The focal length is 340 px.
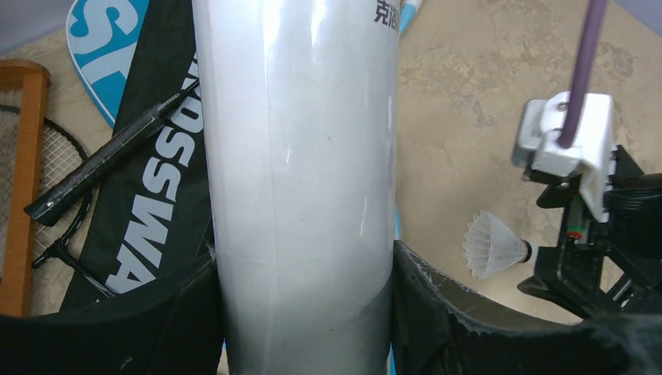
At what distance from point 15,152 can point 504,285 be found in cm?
58.3

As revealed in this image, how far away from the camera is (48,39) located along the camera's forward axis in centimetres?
43.9

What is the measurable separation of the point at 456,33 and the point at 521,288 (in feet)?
1.243

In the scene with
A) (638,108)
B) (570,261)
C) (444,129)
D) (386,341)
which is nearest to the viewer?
(386,341)

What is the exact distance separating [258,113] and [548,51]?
57.1cm

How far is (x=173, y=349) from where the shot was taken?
8.1 centimetres

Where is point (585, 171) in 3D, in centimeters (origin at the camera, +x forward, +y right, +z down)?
(18.5, 13.9, -1.1)

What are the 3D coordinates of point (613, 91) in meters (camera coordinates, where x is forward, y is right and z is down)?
(0.484, 0.405, -0.144)

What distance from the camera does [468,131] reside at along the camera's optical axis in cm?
44.3

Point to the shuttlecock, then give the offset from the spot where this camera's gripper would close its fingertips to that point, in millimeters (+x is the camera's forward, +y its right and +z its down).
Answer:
(493, 247), offset (235, 189, 40)

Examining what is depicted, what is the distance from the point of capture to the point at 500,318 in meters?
0.070

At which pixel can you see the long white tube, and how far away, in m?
[297,141], 0.086 m

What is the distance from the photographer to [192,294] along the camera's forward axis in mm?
91

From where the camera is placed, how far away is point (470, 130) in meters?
0.444

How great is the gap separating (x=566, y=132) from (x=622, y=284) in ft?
1.085

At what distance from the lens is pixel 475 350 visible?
6.0 centimetres

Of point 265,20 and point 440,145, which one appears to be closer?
point 265,20

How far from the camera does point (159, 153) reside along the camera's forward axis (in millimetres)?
382

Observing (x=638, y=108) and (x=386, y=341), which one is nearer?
(x=386, y=341)
